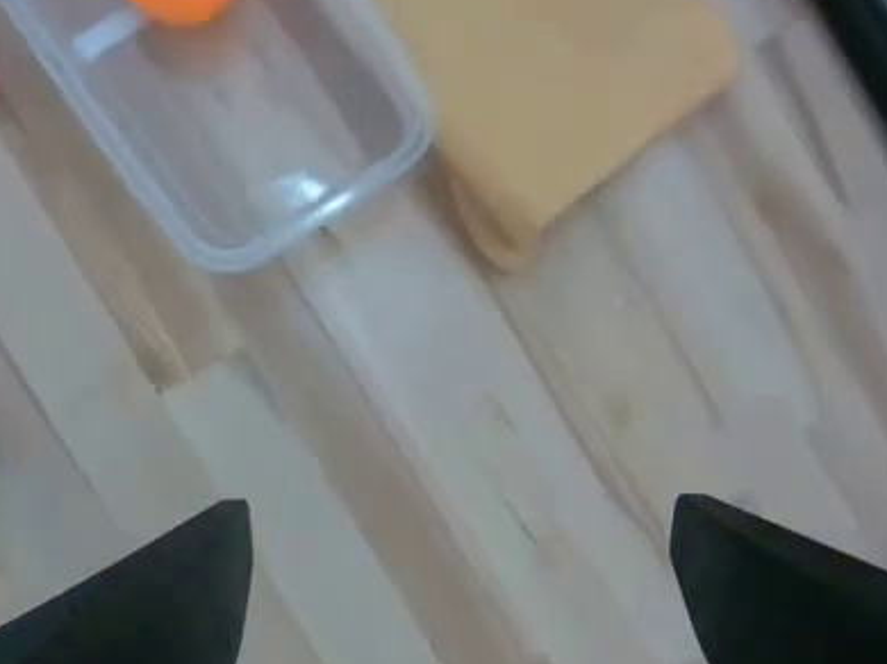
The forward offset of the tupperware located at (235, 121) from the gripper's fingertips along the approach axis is 27 centimetres.
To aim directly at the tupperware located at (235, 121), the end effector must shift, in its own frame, up.
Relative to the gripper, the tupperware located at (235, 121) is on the left.
